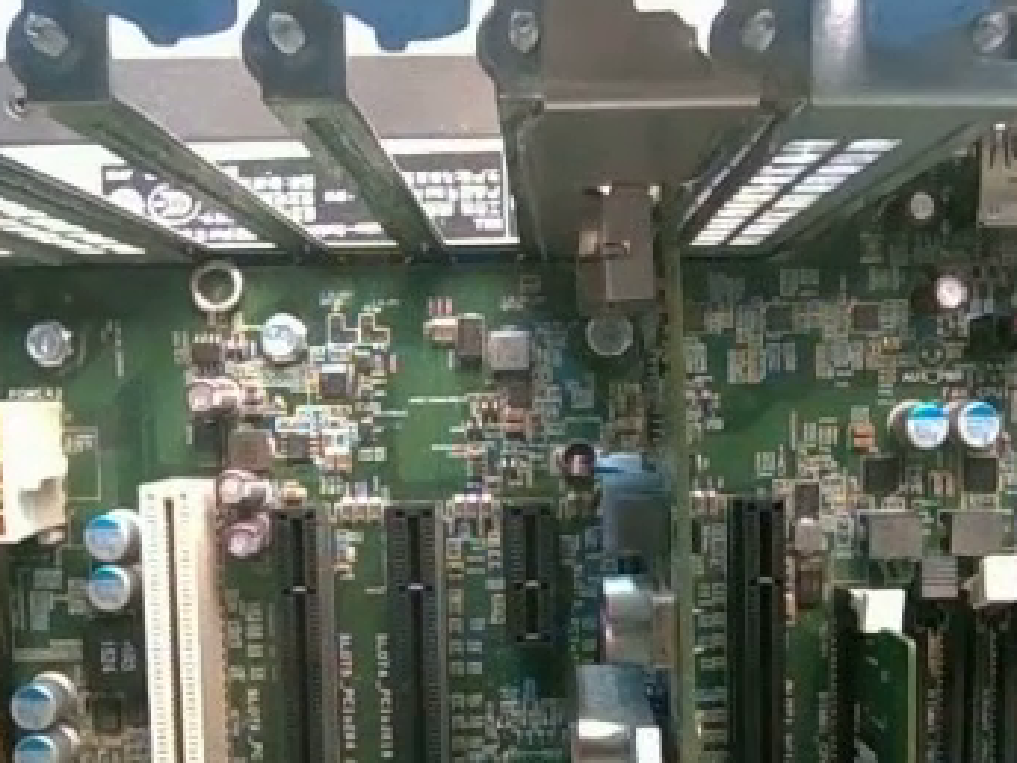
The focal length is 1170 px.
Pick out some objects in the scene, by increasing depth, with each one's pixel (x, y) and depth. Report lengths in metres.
- blue silver capacitor: [107, 536], 0.203 m
- blue silver capacitor: [110, 589], 0.204 m
- blue silver capacitor: [45, 699], 0.205 m
- blue silver capacitor: [974, 424], 0.206 m
- black expansion slot: [527, 527], 0.209 m

